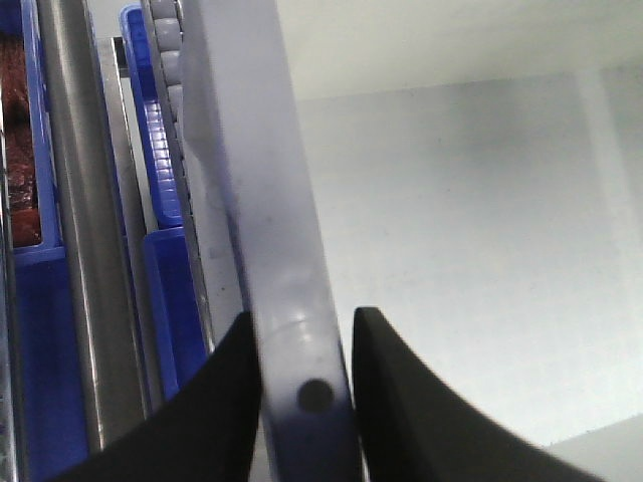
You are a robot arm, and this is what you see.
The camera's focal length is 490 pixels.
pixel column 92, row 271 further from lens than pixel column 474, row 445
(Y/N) Y.
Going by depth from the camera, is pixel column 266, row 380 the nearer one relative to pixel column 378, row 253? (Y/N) Y.
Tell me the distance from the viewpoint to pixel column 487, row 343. Roughly 32 cm.
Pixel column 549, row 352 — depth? Roughly 33 cm.
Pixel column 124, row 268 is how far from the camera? Roughly 36 cm.
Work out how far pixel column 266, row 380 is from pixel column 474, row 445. Roughly 4 cm.
